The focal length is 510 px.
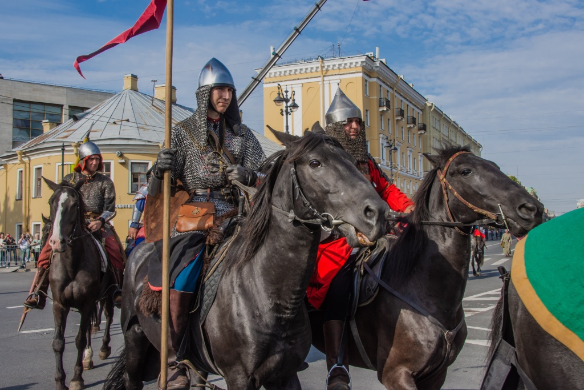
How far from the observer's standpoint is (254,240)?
3.41 m

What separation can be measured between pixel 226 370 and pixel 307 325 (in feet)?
2.03

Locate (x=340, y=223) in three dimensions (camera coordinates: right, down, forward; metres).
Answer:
(0.26, 0.16, 2.77)

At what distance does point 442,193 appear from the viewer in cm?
402

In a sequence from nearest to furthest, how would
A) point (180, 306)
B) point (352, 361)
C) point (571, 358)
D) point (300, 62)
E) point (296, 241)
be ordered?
1. point (571, 358)
2. point (296, 241)
3. point (180, 306)
4. point (352, 361)
5. point (300, 62)

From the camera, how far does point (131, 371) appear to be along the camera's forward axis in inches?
174

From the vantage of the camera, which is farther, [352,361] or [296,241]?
[352,361]

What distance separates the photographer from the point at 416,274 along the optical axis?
13.1ft

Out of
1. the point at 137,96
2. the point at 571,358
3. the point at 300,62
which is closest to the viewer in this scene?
the point at 571,358

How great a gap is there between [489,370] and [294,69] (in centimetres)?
4842

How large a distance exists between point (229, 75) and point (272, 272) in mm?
1875

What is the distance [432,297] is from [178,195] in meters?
2.29

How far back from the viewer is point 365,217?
2.65 metres

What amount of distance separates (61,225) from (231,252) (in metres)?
3.63

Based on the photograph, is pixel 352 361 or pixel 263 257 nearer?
pixel 263 257

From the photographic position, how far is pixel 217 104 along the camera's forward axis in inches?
169

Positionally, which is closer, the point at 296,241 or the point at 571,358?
the point at 571,358

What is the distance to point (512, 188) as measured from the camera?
3594mm

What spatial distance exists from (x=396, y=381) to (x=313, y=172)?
1786 mm

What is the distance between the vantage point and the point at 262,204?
11.1ft

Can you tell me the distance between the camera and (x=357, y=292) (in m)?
4.24

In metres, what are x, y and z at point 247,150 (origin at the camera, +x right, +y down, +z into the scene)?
(-0.40, -0.39, 4.48)

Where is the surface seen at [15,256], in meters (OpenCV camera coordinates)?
(-15.26, 3.40, 27.97)
